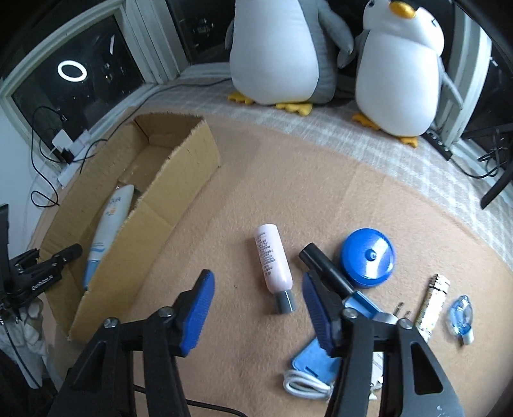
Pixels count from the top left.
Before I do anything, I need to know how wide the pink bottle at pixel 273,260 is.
21 millimeters.
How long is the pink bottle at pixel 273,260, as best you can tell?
71 millimeters.
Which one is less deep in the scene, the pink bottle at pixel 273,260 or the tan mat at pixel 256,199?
The pink bottle.
